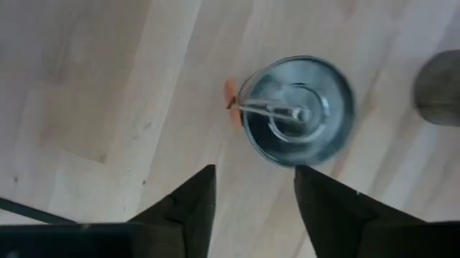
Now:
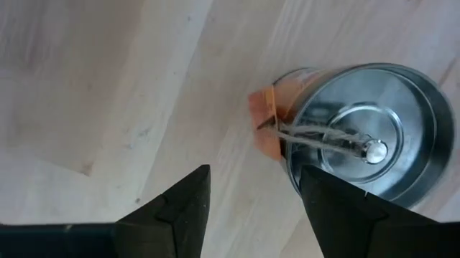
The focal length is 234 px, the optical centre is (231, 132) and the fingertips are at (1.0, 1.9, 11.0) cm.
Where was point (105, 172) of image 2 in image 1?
[117, 159]
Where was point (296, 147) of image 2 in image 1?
[250, 115]
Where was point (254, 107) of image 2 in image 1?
[226, 93]
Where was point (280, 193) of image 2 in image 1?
[259, 169]
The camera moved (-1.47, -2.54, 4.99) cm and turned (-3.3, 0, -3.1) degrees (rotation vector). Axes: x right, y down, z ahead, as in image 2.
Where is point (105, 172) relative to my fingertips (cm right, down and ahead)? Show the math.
Same point in image 1: (117, 159)
Lens distortion: small
With the camera's turn undone = (117, 159) rotated by (3.3, 0, 3.1) degrees = (117, 139)
Disparity in y = 139 - 172 = -33 px
Pixels from centre = 139 - 132 = 7 px
Depth = (focal length * move down - pixels from centre * move ahead) / disparity = (234 * (-2.54) - 7 * 4.99) / (-33) = (-594.36 - 34.93) / (-33) = -629.29 / (-33) = 19.1 cm
Right of the camera ~ -10.5 cm
Down from the camera ~ 3.3 cm
From the fingertips = (right, down, depth) - fingertips = (-10.5, 3.3, 19.1) - (1.0, 1.9, 11.0) = (-11.5, 1.4, 8.1) cm
Would closing now pinch that exact spot? no
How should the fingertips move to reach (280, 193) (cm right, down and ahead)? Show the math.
Same point in image 1: (259, 169)
Lens distortion: small
With the camera's turn undone = (259, 169) rotated by (3.3, 0, 3.1) degrees = (257, 157)
Disparity in y = 157 - 193 = -36 px
Pixels from centre = 157 - 132 = 25 px
Depth = (focal length * move down - pixels from centre * move ahead) / disparity = (234 * (-2.54) - 25 * 4.99) / (-36) = (-594.36 - 124.75) / (-36) = -719.11 / (-36) = 20.0 cm
Right of the camera = (x - centre x) * depth / focal length = (280 - 231) * 20.0 / 234 = 4.2 cm
Down from the camera = (y - centre y) * depth / focal length = (193 - 132) * 20.0 / 234 = 5.2 cm
From the fingertips = (right, down, depth) - fingertips = (4.2, 5.2, 20.0) - (1.0, 1.9, 11.0) = (3.2, 3.3, 9.0) cm
Would closing now pinch that exact spot? no
